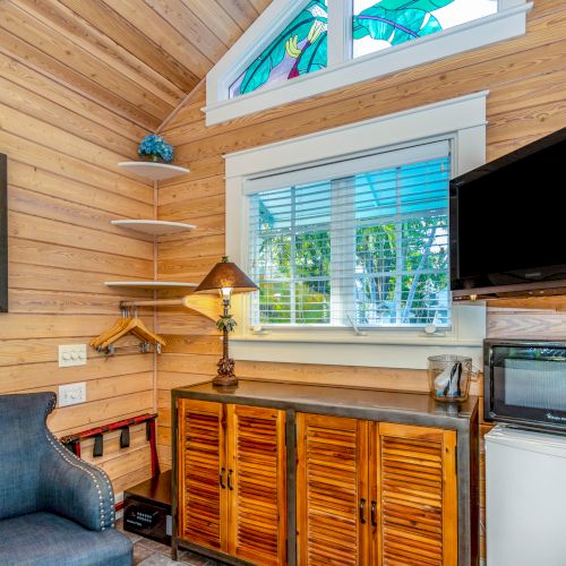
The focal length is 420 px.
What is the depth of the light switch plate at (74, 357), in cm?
244.9
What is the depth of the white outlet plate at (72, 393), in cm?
244.5
